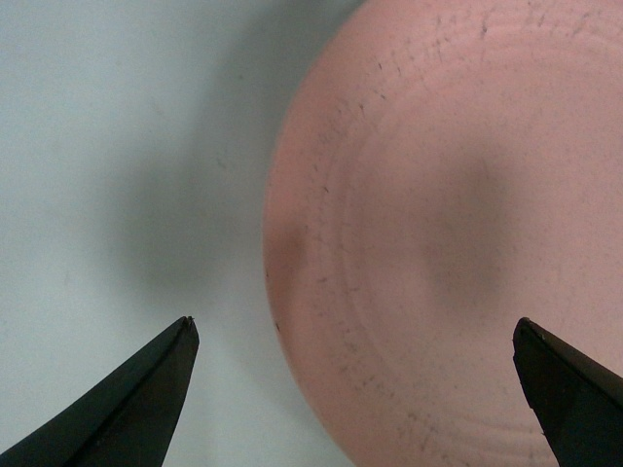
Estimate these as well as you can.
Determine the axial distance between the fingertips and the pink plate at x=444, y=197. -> 6.7 cm forward.
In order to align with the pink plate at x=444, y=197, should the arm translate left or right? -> Going by the photo, right.
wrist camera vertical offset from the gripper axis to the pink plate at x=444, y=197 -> Go 0.6 cm up.
